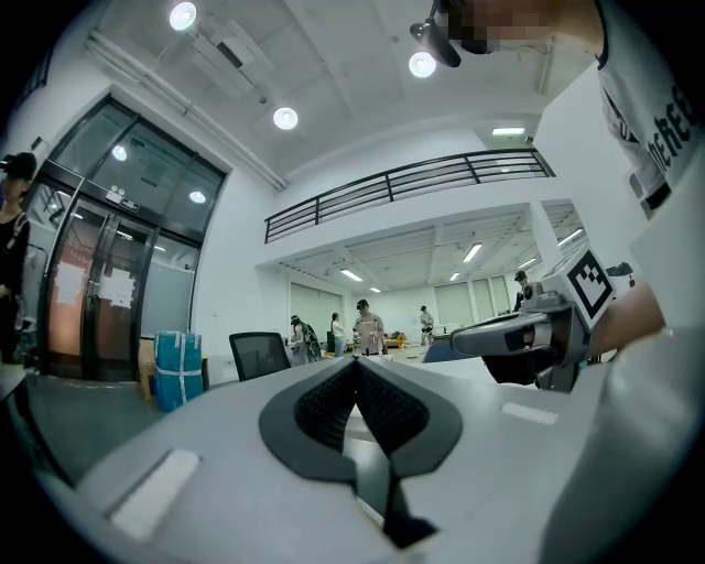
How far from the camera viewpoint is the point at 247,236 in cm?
321.3

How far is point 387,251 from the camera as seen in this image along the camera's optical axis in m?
3.70

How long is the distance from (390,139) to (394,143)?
0.786 feet

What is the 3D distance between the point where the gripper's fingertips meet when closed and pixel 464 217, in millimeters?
2834

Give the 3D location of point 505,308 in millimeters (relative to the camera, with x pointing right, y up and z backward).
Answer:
(5722, -1222, -5006)

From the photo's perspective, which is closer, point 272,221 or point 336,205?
point 336,205

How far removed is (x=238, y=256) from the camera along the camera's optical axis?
2.99 meters

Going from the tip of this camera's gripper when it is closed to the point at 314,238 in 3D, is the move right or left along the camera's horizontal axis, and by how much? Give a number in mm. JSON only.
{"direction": "left", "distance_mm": 720}

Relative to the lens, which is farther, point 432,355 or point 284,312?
point 284,312

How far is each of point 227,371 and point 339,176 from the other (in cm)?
438.4

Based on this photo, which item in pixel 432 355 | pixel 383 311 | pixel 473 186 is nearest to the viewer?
pixel 432 355

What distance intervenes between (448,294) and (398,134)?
544.1 cm

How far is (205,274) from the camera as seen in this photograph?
2335mm

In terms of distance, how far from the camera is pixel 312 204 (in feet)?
10.88

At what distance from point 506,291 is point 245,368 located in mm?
7840

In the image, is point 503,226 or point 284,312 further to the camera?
point 284,312

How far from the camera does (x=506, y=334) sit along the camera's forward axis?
12.2cm

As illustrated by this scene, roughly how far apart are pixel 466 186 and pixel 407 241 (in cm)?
153.7

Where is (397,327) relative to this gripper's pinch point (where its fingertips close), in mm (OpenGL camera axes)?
(1643, -1925, -6107)

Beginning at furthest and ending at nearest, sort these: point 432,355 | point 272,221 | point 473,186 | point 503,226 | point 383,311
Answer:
point 383,311 > point 272,221 > point 503,226 > point 473,186 > point 432,355

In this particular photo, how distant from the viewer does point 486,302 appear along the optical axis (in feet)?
17.51

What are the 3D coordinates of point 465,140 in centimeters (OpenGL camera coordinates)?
(222.5, 275.3, -240.2)

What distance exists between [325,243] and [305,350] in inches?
93.25

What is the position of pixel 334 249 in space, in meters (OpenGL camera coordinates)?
(-0.398, 0.540, -3.211)

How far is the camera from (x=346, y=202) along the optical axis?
9.822ft

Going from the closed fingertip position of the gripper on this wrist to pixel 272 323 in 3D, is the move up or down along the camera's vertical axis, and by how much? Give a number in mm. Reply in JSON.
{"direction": "down", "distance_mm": 1016}

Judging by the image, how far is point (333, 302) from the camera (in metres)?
6.14
